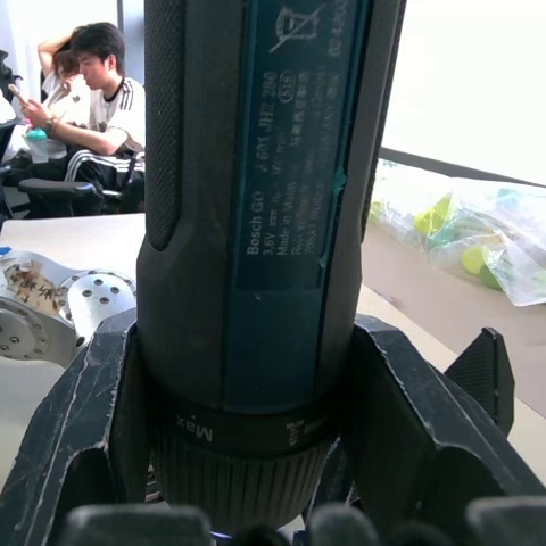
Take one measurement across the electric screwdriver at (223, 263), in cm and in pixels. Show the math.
Real span ≈ 3.3 cm
Endpoints: (138, 261), (359, 268)
Span in pixels = √((359 - 138)² + (268 - 261)²) = 221 px
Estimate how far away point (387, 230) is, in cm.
65.6
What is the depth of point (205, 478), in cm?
7.7
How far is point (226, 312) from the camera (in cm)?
6.3
